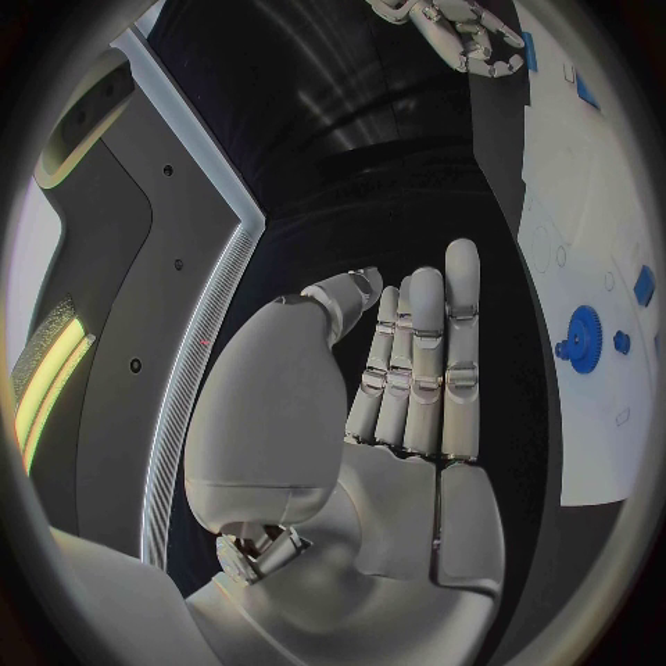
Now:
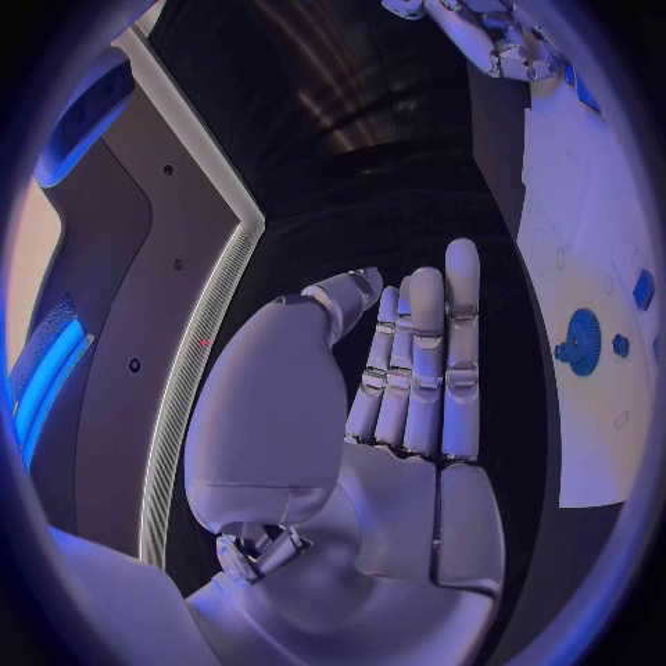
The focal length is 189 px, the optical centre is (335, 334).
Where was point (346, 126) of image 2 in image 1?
[346, 125]
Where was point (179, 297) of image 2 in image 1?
[180, 297]
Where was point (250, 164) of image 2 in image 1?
[250, 164]
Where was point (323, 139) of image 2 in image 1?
[323, 138]
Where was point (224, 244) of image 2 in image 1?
[224, 245]
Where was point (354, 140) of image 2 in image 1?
[354, 139]
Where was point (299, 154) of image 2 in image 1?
[298, 154]
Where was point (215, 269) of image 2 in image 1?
[216, 270]
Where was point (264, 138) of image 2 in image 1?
[264, 137]
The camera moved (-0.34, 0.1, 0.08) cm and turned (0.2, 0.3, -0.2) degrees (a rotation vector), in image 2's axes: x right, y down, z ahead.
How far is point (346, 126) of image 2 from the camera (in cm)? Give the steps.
Match in image 1: (346, 125)
Lens distortion: too large to triangulate
Depth ~ 112.3 cm
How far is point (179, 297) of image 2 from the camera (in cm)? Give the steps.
Match in image 1: (180, 297)
Lens distortion: too large to triangulate
Depth ~ 118.2 cm
